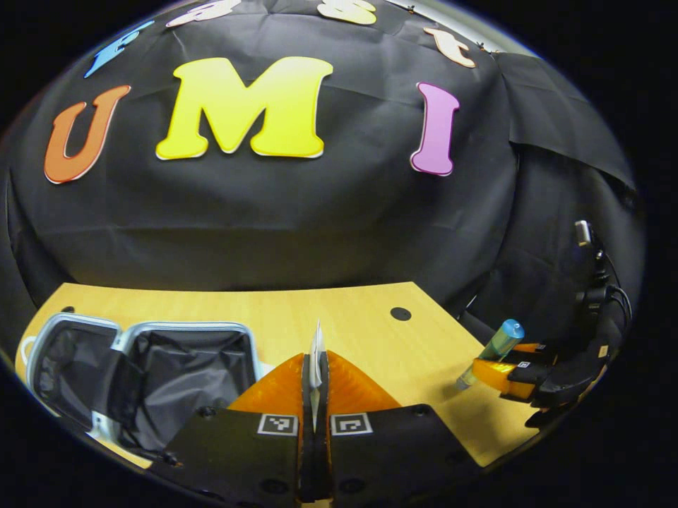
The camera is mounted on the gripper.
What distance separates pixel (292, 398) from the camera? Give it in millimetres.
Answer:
76 mm
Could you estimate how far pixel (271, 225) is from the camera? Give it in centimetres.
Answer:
43.2 cm
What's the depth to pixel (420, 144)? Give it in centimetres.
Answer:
45.3 cm
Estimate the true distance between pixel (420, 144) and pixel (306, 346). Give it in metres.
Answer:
0.556 m
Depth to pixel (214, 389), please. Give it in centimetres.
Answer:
22.8 cm
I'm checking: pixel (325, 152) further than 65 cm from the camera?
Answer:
No
